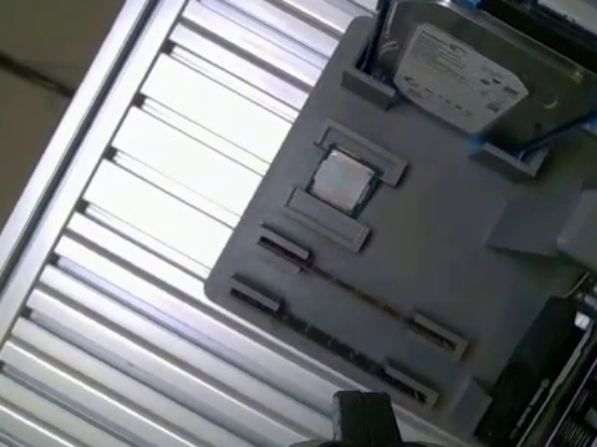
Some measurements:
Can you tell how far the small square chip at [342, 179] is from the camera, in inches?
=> 14.2 inches
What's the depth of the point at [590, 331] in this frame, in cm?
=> 29.1 centimeters
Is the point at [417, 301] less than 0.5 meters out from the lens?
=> yep
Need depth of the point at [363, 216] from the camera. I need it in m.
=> 0.367 meters
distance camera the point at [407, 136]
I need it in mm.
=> 365 millimeters
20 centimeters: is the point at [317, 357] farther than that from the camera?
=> yep
